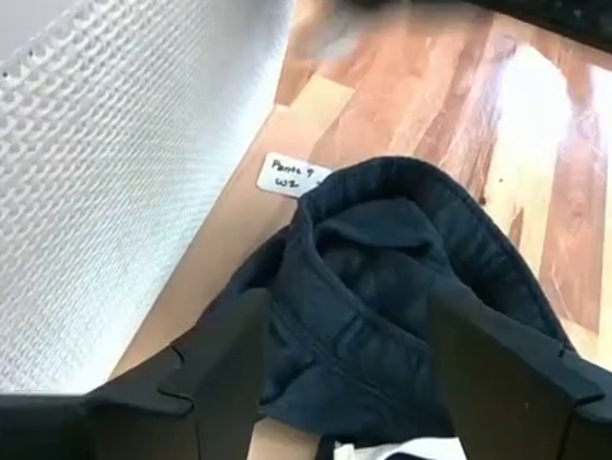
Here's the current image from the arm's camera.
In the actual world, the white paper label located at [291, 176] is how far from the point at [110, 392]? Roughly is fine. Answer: 290 mm
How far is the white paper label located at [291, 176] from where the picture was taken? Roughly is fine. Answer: 343 mm
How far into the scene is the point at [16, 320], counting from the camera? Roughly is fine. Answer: 149 mm
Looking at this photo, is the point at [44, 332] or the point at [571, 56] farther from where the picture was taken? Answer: the point at [571, 56]
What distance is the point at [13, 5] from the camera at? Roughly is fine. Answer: 94 mm
